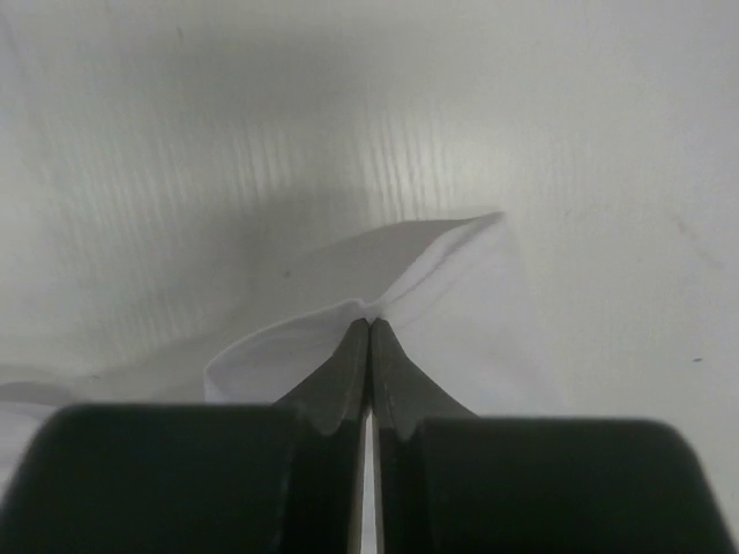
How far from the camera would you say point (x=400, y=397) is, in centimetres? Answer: Approximately 8.4 cm.
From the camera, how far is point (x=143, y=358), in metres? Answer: Approximately 0.195 m.
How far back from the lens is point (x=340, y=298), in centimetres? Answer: Approximately 19.7 cm.
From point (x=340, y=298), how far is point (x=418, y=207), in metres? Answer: Approximately 0.052 m.
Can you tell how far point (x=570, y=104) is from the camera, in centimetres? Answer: Approximately 18.7 cm.
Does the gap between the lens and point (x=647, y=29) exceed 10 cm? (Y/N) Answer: Y.
